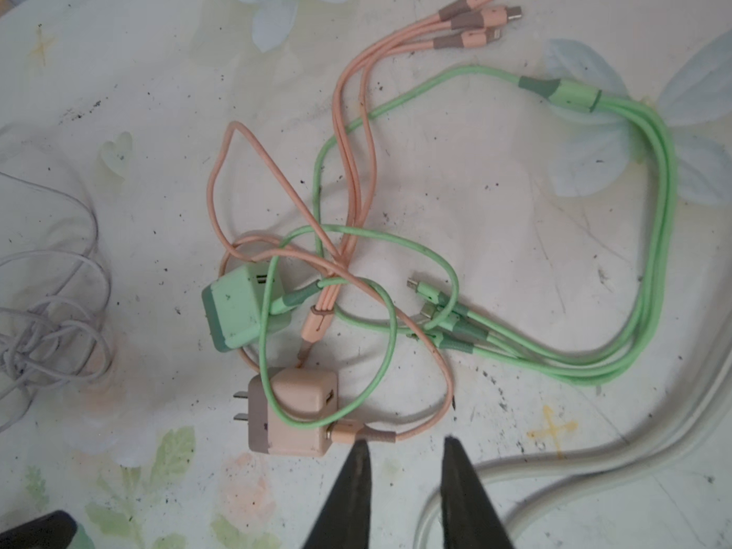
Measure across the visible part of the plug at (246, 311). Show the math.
Real size: about 4.0 cm
Edges: (227, 273), (258, 334)
Apparent size = sqrt((258 - 227)^2 + (334 - 273)^2) = 68 px
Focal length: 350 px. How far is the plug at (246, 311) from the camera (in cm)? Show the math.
Depth = focal length * real size / apparent size = 350 * 4.0 / 68 = 20.6 cm
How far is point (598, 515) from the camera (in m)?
0.18
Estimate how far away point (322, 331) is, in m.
0.22
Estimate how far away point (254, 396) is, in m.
0.20
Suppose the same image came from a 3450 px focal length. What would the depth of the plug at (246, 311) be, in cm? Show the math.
Depth = focal length * real size / apparent size = 3450 * 4.0 / 68 = 202.9 cm
